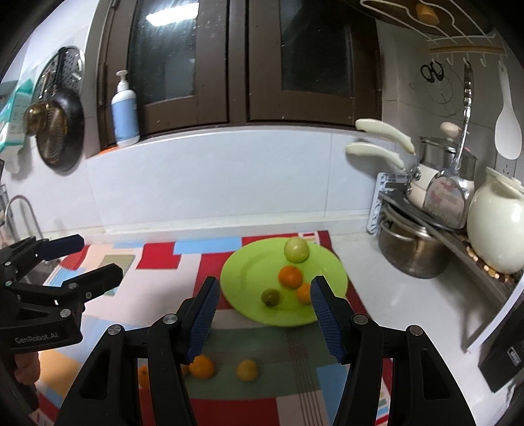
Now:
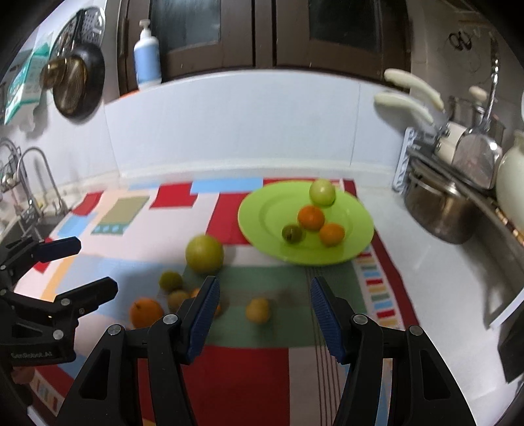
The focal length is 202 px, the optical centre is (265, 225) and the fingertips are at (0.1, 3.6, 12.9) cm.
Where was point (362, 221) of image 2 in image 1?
[337, 275]
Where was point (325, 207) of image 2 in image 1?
[301, 264]
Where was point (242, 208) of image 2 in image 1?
[224, 269]
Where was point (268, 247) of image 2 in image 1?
[249, 311]
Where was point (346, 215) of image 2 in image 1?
[321, 270]
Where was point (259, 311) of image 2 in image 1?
[247, 370]
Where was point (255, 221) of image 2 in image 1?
[237, 285]
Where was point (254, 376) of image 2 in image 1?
[249, 421]
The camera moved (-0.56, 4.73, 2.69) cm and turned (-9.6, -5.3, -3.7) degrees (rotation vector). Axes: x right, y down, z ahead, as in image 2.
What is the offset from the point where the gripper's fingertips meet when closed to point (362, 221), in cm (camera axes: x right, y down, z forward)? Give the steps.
In image 1: (337, 275)
Lens distortion: too large to triangulate
Depth ≈ 30.2 cm
Right of the camera ≈ 15.9 cm
Down from the camera ≈ -0.6 cm
Offset = (right, down, depth) − fingertips = (15.9, -0.6, 30.2) − (0.1, 3.6, 12.9) = (15.8, -4.2, 17.3) cm
Between the fingers? no
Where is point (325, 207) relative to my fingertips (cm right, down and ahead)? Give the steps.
In image 1: (301, 264)
Lens distortion: small
Corrected for the turn = (301, 264) rotated by (9.6, 5.3, 3.7) degrees = (318, 233)
Shift in y = 233 − 207 = 26 px
Pixels from centre = 233 − 225 = 8 px
Depth = (focal length × move down − pixels from centre × move ahead) ÷ shift = (202 × 4.73 − 8 × 2.69) ÷ 26 = (955.46 − 21.52) ÷ 26 = 933.94 ÷ 26 = 35.9 cm
Right of the camera ≈ 11.1 cm
Down from the camera ≈ -3.2 cm
Offset = (right, down, depth) − fingertips = (11.1, -3.2, 35.9) − (0.1, 3.6, 12.9) = (11.0, -6.8, 23.0) cm
Between the fingers? no
